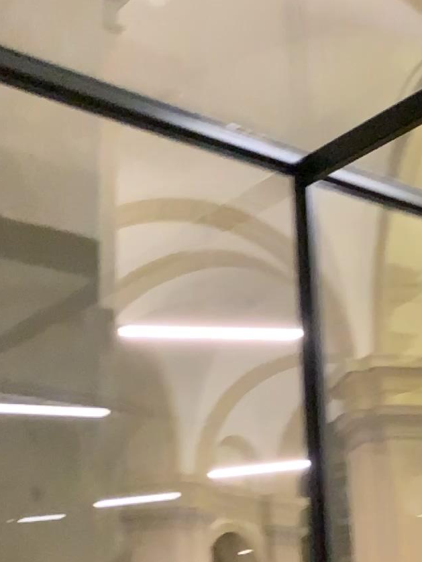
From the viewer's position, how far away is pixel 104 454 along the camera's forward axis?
332 centimetres

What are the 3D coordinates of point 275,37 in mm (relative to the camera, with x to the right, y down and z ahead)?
(161, -622, 2828)

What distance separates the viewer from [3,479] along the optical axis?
113 inches

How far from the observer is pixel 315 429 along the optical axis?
10.1 feet

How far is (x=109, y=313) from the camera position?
3.57 m

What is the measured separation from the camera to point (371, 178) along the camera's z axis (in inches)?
138

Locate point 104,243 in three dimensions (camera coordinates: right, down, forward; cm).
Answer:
(-35, -12, 355)

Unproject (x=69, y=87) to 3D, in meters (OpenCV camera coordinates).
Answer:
(-0.38, -0.51, 2.87)

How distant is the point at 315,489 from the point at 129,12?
1.38 m

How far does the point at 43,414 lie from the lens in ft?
9.92

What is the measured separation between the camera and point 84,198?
3449 millimetres

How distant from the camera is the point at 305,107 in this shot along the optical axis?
3.22m

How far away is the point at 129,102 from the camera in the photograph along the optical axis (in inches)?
117
